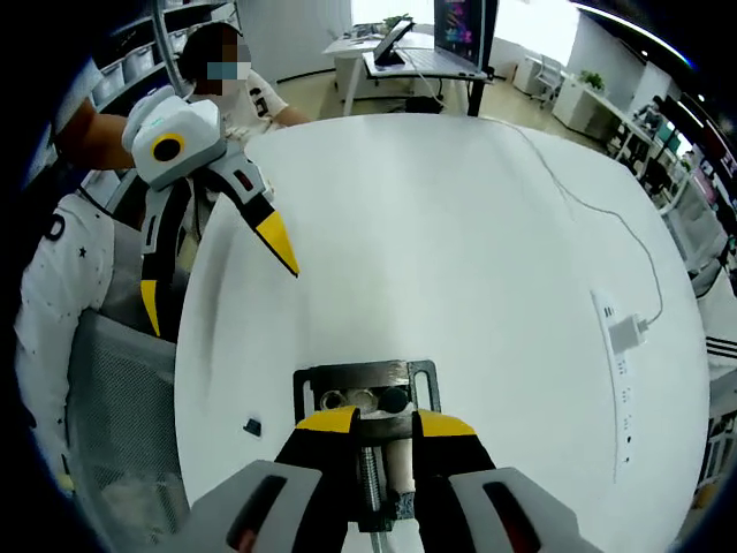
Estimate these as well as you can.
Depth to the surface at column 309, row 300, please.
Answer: 25.6 centimetres, roughly.
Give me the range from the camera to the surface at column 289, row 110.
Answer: Around 65.7 centimetres.
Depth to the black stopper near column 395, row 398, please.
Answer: Somewhere near 15.4 centimetres.
